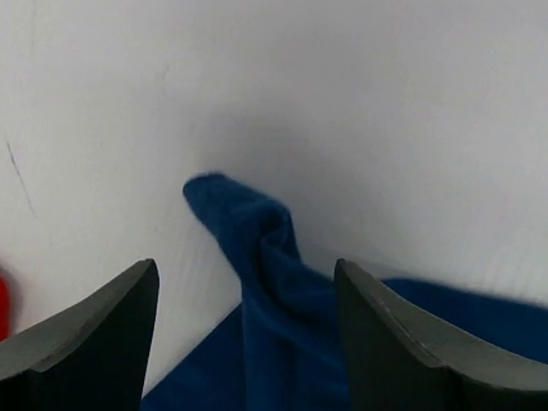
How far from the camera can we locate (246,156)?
0.754ft

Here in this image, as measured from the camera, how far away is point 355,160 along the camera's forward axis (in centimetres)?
22.0

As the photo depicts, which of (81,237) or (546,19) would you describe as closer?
(546,19)

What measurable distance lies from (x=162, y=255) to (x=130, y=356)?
125 mm

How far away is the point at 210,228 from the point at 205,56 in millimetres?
81

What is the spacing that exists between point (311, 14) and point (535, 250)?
136 millimetres

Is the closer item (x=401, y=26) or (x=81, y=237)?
(x=401, y=26)

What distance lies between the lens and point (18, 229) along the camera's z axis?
0.841 feet

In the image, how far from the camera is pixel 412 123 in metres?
0.215

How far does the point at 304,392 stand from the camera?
22.0cm

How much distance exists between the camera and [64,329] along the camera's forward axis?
3.54 inches

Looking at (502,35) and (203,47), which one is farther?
(203,47)

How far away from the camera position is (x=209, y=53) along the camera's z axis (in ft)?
0.770

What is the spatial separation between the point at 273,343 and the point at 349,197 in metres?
0.070

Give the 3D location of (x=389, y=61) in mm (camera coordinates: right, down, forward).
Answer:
(49, -61, 218)

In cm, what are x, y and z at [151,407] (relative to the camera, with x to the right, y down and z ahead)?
(-5.8, 9.5, 23.3)

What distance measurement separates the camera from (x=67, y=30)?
0.252 metres

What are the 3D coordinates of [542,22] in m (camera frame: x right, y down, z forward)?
(0.107, -0.073, 0.206)

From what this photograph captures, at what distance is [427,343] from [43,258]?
22.1 cm

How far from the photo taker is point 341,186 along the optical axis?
0.221 meters

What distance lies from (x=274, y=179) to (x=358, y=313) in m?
0.115
